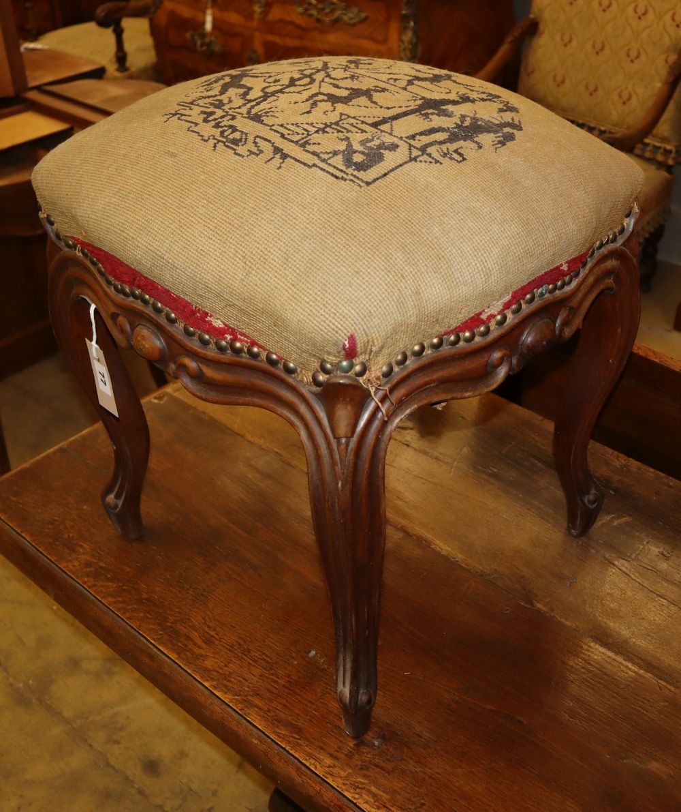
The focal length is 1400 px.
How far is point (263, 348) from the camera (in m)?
1.26
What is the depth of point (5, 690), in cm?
191.0
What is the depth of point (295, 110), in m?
1.37
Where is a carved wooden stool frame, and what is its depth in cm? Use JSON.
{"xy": [353, 412], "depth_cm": 123.0}
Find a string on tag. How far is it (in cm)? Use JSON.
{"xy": [93, 328], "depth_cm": 147.7}
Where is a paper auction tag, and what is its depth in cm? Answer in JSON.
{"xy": [101, 378], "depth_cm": 151.5}
